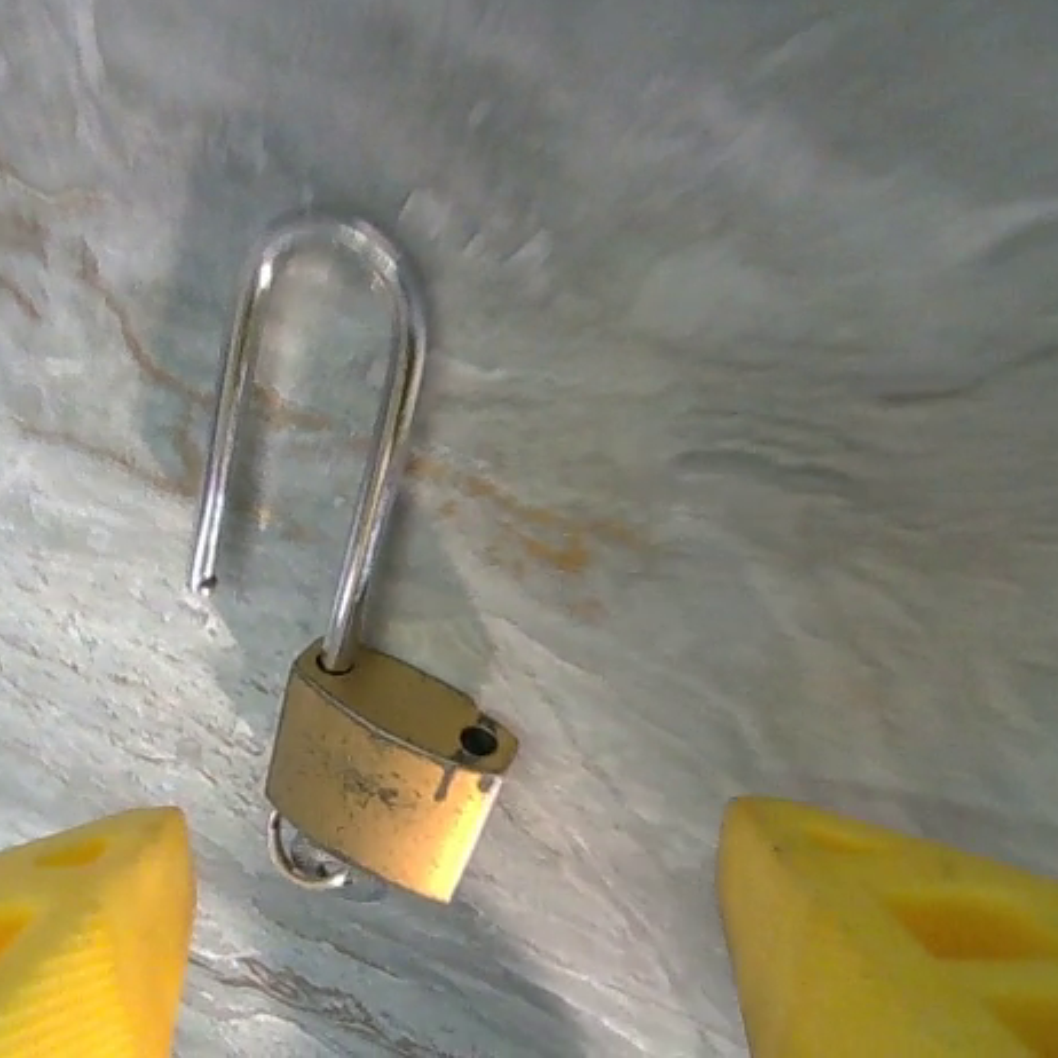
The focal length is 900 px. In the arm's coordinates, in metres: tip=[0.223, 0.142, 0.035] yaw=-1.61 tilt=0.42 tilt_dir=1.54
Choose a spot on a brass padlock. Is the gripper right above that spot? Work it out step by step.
Brass padlock: at (390, 761)
Where the gripper would land: (532, 714)
Gap right in the image ≈ -0.014 m
Gap up in the image ≈ -0.002 m
Image right, in the arm's axes = (cos(yaw), sin(yaw)) = (cos(-1.61), sin(-1.61)) = (-0.039, -0.999)
Image up, in the arm's axes = (-sin(yaw), cos(yaw)) = (0.999, -0.039)
Move = gap right × image right + gap up × image up = -0.014 × (-0.039, -0.999) + (-0.002) × (0.999, -0.039) = (-0.001, 0.014) m
Goal = tip + move = (0.223, 0.142) + (-0.001, 0.014) = (0.222, 0.156) m
Distance to move = √((-0.001)² + 0.014²) = 0.014 m
Lined up (within 0.02 m)? 0.014 < 0.02, so yes
